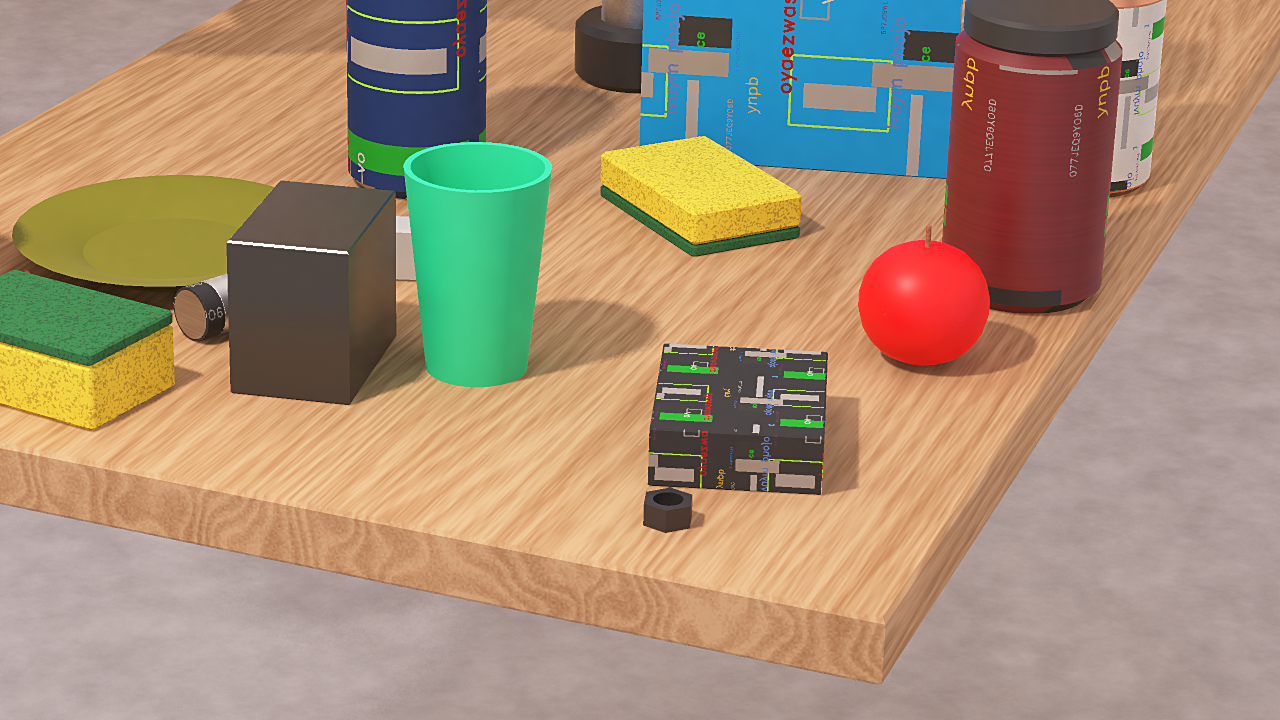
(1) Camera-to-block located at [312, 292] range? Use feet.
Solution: 4
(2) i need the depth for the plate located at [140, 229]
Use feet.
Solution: 5
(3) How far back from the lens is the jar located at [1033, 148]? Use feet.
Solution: 5
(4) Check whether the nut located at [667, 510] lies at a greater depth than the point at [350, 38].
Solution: Nope
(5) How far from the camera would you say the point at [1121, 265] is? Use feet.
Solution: 5
